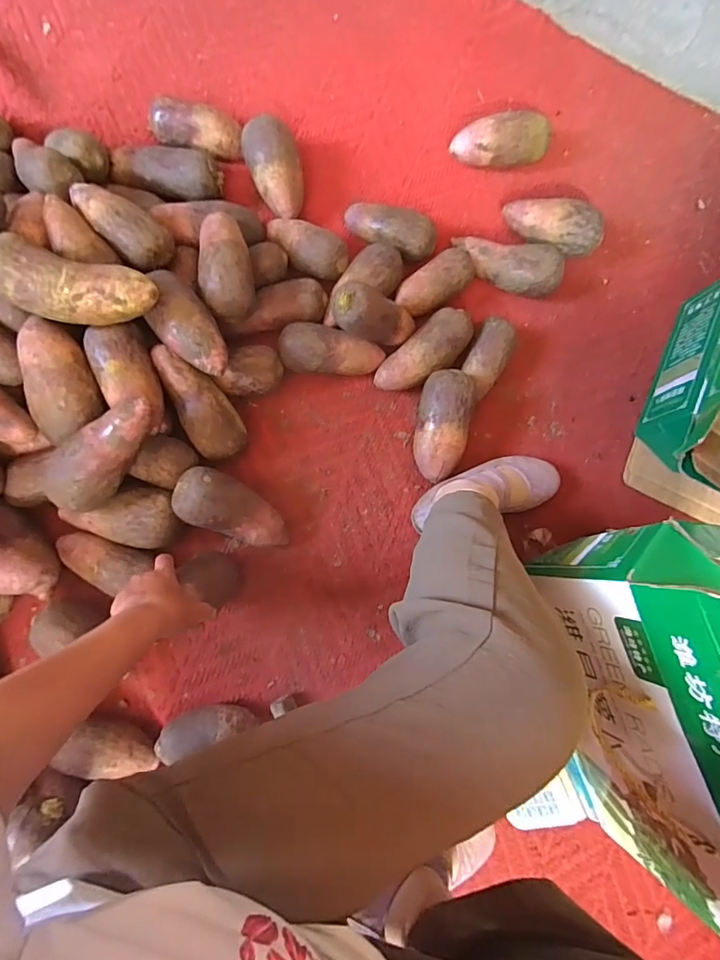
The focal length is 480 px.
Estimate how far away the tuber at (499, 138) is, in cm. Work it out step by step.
Opposite edges: (448, 148), (551, 131)
Actual span: about 18.0 cm
Span in pixels = sqrt((551 - 448)^2 + (148 - 131)^2) = 104 px
Depth = focal length * actual span / span in pixels = 480 * 18.0 / 104 = 83.1 cm
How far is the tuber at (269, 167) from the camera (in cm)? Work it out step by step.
Opposite edges: (257, 116), (296, 218)
Actual span: about 17.4 cm
Span in pixels = sqrt((296 - 257)^2 + (218 - 116)^2) = 109 px
Depth = focal length * actual span / span in pixels = 480 * 17.4 / 109 = 76.6 cm
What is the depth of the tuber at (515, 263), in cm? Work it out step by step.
Opposite edges: (452, 244), (564, 256)
Actual span: about 18.7 cm
Span in pixels = sqrt((564 - 452)^2 + (256 - 244)^2) = 113 px
Depth = focal length * actual span / span in pixels = 480 * 18.7 / 113 = 79.4 cm
